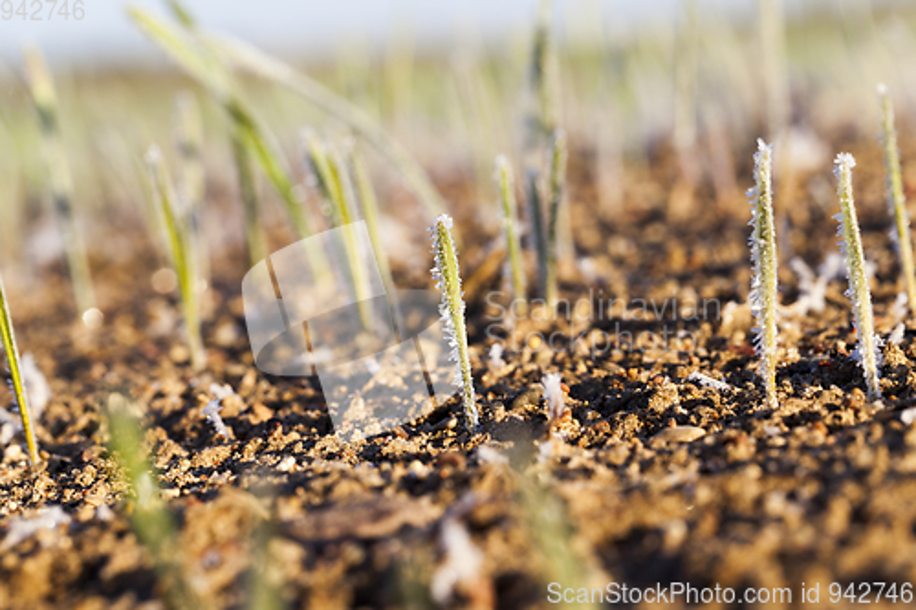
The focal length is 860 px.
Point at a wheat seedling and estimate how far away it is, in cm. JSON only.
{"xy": [59, 178], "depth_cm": 22.9}
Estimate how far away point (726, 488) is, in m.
0.123
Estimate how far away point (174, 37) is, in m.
0.201
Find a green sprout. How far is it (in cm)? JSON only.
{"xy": [764, 270], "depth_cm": 14.0}
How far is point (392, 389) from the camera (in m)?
0.169
